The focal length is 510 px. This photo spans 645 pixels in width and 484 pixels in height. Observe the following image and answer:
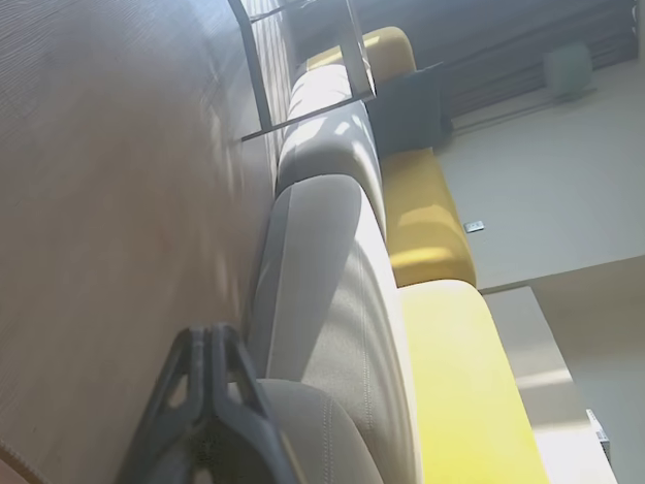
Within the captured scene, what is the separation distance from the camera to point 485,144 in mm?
3473

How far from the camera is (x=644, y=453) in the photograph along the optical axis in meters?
2.040

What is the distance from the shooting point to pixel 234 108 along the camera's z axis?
1731mm

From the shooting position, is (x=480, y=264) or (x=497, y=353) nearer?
(x=497, y=353)

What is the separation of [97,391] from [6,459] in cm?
34.2

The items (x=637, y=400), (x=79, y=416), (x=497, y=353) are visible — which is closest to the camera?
(x=79, y=416)

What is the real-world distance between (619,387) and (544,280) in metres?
0.520

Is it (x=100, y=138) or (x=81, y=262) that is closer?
(x=81, y=262)

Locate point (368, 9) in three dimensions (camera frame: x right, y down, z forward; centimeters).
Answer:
(28.7, -155.3, 358.3)

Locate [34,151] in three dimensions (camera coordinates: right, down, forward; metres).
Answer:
(-0.438, -0.143, 0.711)

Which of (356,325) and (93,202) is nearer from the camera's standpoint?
(93,202)

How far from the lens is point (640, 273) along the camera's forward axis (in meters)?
2.419

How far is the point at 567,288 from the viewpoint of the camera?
8.027 ft

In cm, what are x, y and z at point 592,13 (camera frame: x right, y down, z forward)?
(166.9, -143.3, 360.2)

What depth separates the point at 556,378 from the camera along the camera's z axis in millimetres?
2057

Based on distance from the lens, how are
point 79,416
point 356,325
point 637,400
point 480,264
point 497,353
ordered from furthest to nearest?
point 480,264
point 637,400
point 497,353
point 356,325
point 79,416

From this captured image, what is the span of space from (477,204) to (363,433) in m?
2.190

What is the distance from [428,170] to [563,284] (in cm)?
82.5

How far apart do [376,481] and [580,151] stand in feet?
9.363

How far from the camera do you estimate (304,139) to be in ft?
6.754

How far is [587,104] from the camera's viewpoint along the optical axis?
11.614ft

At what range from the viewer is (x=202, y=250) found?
1199 millimetres

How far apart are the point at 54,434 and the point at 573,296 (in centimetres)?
236.7
